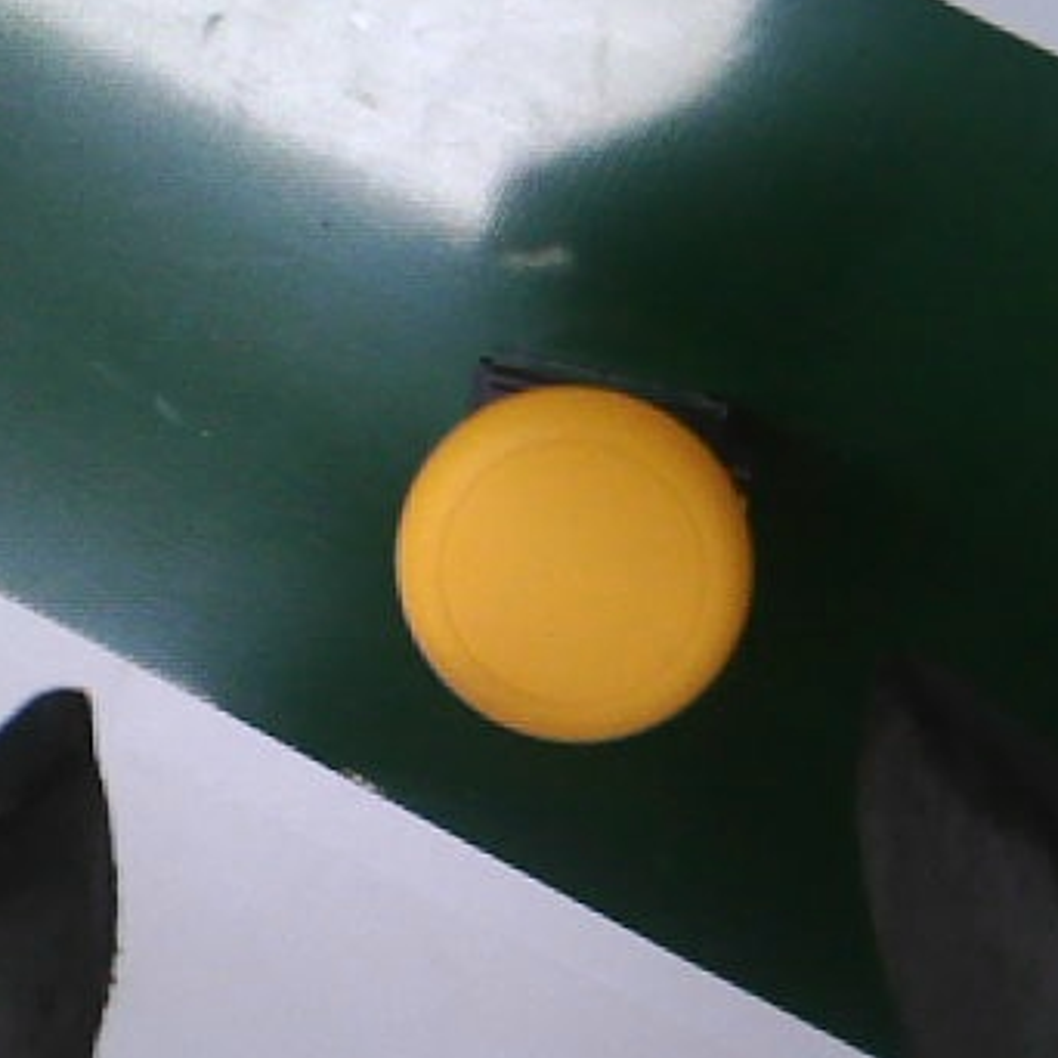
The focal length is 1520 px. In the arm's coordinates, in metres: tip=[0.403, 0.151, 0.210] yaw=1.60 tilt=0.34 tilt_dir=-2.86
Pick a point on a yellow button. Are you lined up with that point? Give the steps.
Yellow button: at (573, 536)
Going straight down, the gripper lands at: (533, 699)
Gap right in the picture ≈ 0.004 m
Gap up in the picture ≈ 0.016 m
Picture right, in the arm's axes = (cos(yaw), sin(yaw)) = (cos(1.60), sin(1.60)) = (-0.029, 1.000)
Picture up, in the arm's axes = (-sin(yaw), cos(yaw)) = (-1.000, -0.029)
Move = gap right * picture right + gap up * picture up = 0.004 * (-0.029, 1.000) + 0.016 * (-1.000, -0.029) = (-0.016, 0.004) m
Goal = tip + move = (0.403, 0.151) + (-0.016, 0.004) = (0.387, 0.155) m
Distance to move = sqrt((-0.016)^2 + 0.004^2) = 0.016 m
Lined up (within 0.02 m)? 0.016 < 0.02, so yes
